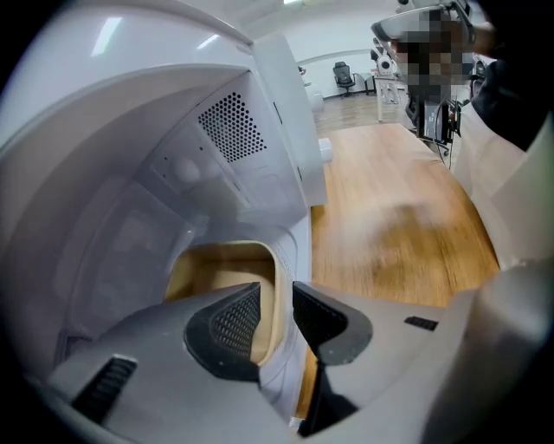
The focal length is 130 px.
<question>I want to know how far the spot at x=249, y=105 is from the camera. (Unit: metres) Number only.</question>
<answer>0.084</answer>
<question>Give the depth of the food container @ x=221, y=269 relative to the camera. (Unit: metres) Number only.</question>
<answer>0.150</answer>
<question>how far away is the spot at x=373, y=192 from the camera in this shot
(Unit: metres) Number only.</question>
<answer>0.213</answer>
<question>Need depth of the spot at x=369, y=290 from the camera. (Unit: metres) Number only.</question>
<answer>0.138</answer>
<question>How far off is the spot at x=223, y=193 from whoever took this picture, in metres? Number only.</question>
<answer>0.176</answer>
